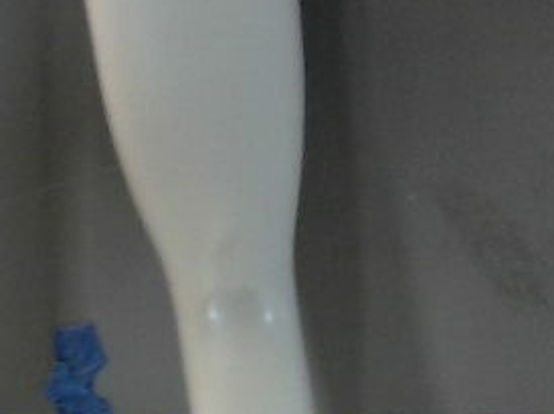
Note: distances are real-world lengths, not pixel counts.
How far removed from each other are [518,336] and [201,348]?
0.087 meters

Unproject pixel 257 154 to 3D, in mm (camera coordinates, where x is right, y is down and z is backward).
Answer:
(-4, -10, -189)

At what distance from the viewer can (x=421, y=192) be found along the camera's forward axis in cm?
23.6

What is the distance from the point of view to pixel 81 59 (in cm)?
22.3

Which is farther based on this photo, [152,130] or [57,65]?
[57,65]

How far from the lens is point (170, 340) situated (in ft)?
0.772

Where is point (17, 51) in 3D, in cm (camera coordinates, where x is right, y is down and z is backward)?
(-6.1, -3.7, -22.1)

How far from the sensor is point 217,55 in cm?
17.8

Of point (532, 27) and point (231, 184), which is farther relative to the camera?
point (532, 27)

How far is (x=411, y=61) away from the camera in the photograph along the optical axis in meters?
0.231

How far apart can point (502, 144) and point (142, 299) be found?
9.4 cm

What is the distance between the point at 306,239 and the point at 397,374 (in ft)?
0.141

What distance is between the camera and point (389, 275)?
0.783ft

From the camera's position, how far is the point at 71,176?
0.227 meters

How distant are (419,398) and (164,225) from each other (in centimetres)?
9.1

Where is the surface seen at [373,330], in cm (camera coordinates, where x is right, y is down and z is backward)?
(2.4, 3.1, -24.0)

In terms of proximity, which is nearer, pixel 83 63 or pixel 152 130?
pixel 152 130

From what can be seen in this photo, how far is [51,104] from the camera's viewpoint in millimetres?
224

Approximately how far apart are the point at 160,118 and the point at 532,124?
0.100m

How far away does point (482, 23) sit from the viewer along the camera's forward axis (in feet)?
0.759
